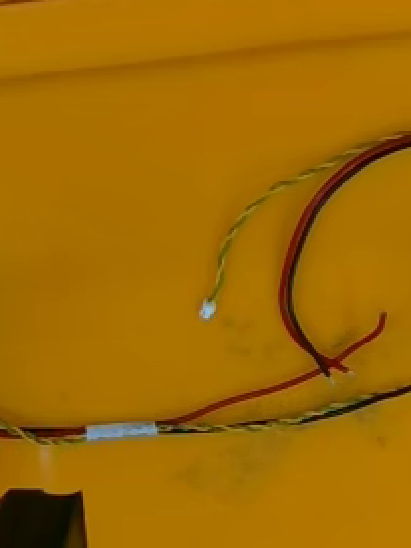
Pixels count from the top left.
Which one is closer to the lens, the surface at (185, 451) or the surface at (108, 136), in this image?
The surface at (108, 136)
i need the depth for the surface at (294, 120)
22.8 centimeters
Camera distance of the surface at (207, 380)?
27.2 centimeters
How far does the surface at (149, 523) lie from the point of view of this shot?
30.2 centimeters
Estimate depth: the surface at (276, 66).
22.0 centimeters
